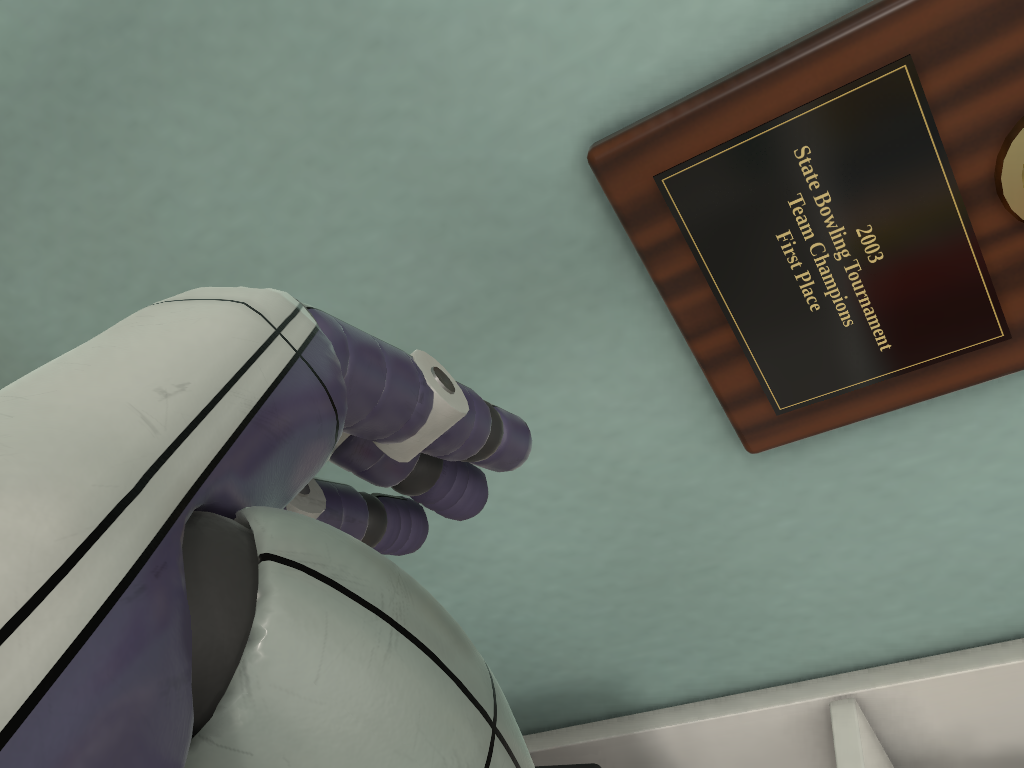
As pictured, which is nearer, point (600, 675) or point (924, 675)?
point (924, 675)

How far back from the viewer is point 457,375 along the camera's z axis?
55.0cm

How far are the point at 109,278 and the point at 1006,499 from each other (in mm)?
560

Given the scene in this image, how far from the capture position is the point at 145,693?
0.065 meters

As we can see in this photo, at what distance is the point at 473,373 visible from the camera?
547mm

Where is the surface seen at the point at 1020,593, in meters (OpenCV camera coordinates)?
(0.320, 0.132, 0.562)

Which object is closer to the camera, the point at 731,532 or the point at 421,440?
the point at 421,440

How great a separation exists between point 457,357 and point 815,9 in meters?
0.268

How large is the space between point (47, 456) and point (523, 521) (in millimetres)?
546

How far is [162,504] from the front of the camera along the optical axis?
0.254ft

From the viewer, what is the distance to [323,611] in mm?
80

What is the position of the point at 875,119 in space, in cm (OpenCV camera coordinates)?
(16.3, -11.9, 40.1)

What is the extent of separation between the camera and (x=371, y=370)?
14.6 cm

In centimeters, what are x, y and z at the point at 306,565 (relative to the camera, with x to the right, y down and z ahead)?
(-1.9, 1.7, 8.2)

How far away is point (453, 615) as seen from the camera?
0.677m

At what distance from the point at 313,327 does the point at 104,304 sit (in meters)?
0.505

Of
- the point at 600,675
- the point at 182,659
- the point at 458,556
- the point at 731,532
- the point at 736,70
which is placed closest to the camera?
the point at 182,659

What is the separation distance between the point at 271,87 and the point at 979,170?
0.349 meters

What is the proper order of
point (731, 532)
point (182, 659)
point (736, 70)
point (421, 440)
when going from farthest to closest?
point (731, 532)
point (736, 70)
point (421, 440)
point (182, 659)

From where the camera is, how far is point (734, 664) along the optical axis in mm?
648

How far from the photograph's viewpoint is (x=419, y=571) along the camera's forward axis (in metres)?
0.657
